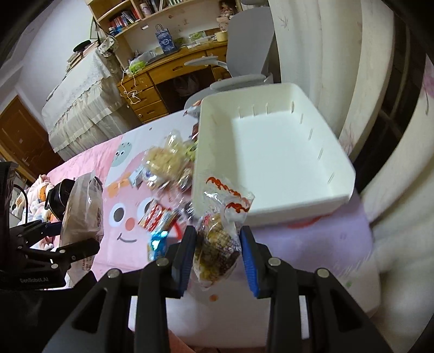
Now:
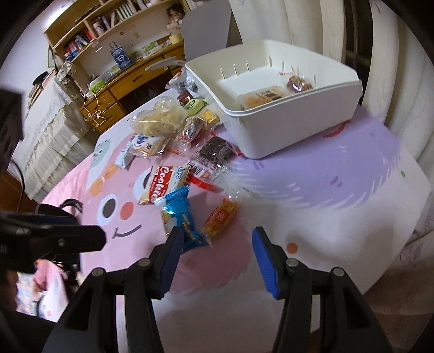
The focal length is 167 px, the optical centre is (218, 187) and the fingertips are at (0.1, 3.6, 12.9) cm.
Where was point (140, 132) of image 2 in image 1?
[148, 168]
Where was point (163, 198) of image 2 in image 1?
[150, 233]
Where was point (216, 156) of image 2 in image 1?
[191, 216]
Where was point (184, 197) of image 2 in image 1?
[163, 239]
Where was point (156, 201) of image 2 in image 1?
[148, 231]
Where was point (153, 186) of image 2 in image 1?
[149, 218]
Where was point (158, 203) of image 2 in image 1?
[147, 234]
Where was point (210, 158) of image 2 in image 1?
[189, 216]
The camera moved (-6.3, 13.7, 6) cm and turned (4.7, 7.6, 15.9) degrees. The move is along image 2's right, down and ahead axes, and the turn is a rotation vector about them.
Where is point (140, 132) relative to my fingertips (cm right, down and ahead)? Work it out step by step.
Same point in image 1: (148, 168)
Lens distortion: too large to triangulate
Depth by eye: about 27.1 cm
Right of the camera: about -14.2 cm
Down from the camera: about -10.1 cm
Offset = (right, down, depth) - fingertips = (-14.2, -10.1, 27.1) - (0.1, 3.6, 12.9) = (-14.3, -13.7, 14.2) cm
Would closing now pinch that exact spot? no
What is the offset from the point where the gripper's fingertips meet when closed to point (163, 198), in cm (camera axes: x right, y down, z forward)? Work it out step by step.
Same point in image 1: (150, 233)
Lens distortion: too large to triangulate
Depth by eye: about 21.2 cm
Right of the camera: about -7.2 cm
Down from the camera: about 1.5 cm
Offset = (right, down, depth) - fingertips = (-7.2, 1.5, 21.2) - (0.1, 3.6, 12.9) = (-7.3, -2.1, 8.3) cm
Would closing now pinch that exact spot? no
